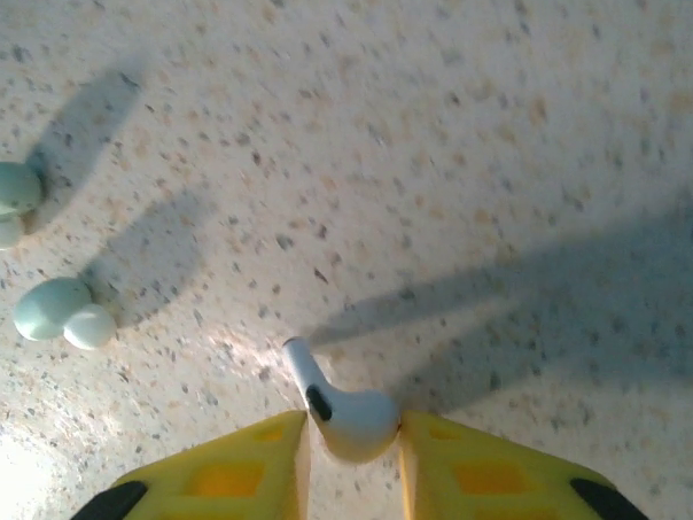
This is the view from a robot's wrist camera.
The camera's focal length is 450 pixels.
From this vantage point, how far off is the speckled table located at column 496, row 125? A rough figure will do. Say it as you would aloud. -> Nine centimetres.
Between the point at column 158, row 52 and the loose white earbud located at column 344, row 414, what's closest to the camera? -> The loose white earbud located at column 344, row 414.
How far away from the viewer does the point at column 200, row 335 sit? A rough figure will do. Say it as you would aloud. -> Twelve centimetres.
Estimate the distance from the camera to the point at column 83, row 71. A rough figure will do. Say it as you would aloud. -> Twelve centimetres.
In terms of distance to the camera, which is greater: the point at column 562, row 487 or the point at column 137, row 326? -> The point at column 137, row 326.
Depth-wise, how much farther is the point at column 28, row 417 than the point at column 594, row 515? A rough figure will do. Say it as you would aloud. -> Nine centimetres.
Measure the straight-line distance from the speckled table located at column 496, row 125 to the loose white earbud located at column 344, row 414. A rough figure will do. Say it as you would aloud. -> Seven centimetres.
